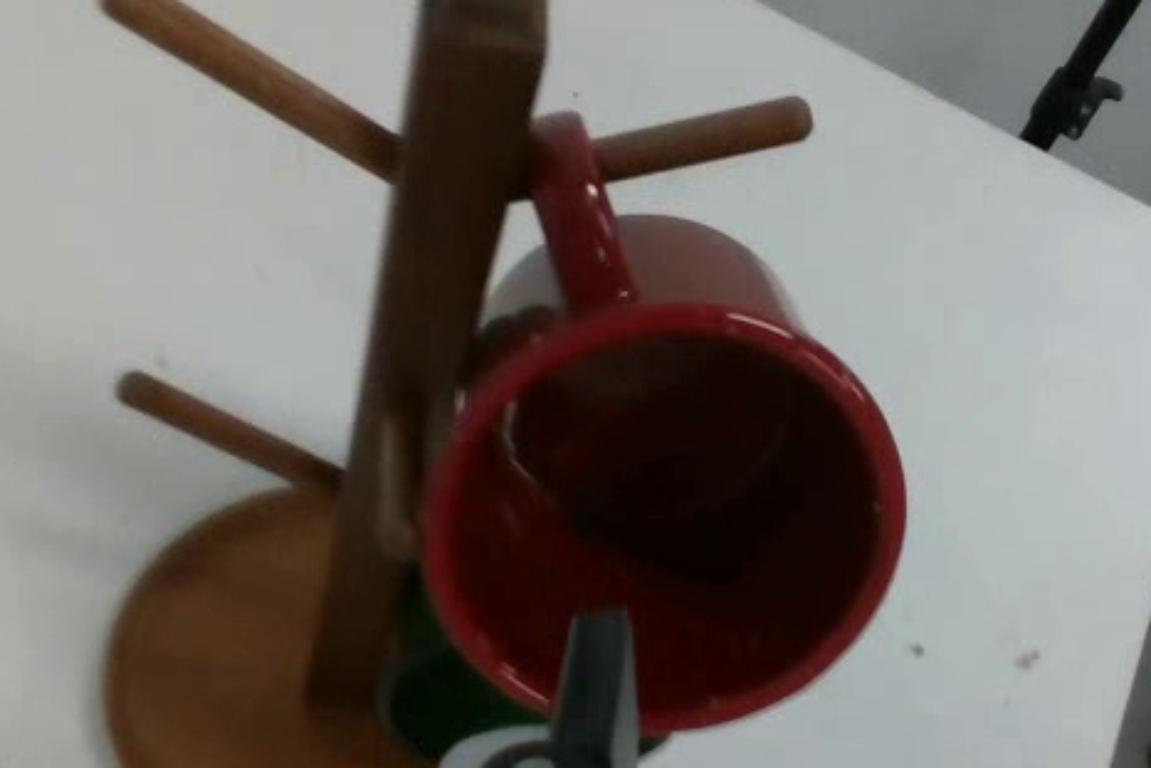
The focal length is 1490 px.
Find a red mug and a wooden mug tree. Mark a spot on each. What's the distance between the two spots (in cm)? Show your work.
Red mug: pixel (665, 455), depth ≈ 39.3 cm
Wooden mug tree: pixel (253, 635), depth ≈ 50.1 cm
Gap in the image plane ≈ 15.3 cm
Depth gap = 50.1 − 39.3 = 10.8 cm
Straight-line distance = √(gap in the image plane² + depth gap²) = √(15.3² + 10.8²) = 18.7 cm
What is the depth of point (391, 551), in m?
0.30
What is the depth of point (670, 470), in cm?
39.5
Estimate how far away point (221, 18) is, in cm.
66.1
